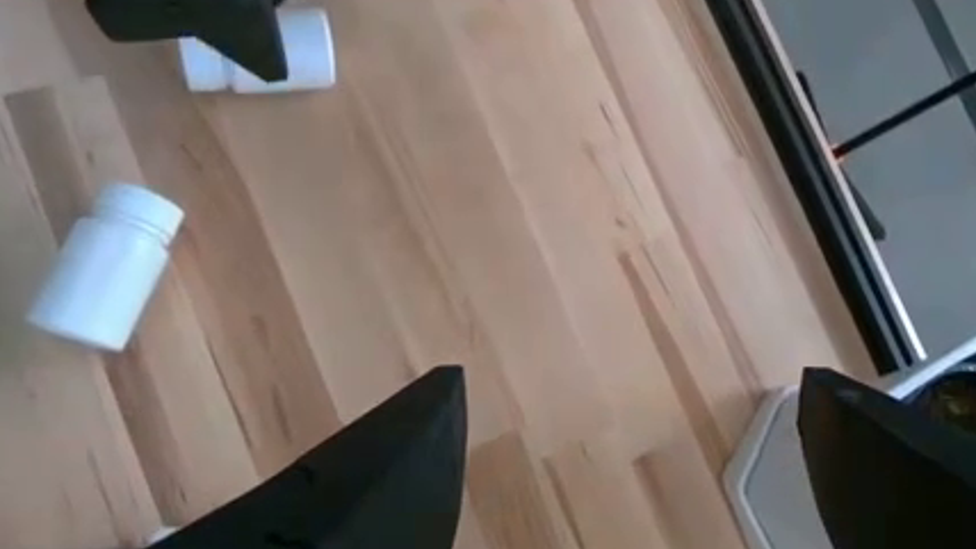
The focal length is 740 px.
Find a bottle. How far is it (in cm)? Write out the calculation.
Position in the image: (96, 290)
Endpoints: (73, 337), (147, 190)
Size in the image = sqrt((147 - 73)^2 + (337 - 190)^2) = 165 px
Physical size ≈ 7.1 cm
Distance = focal length * physical size / size in the image = 740 * 7.1 / 165 = 31.8 cm
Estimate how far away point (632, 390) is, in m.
0.429
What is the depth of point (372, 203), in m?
0.402
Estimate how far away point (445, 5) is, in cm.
44.1
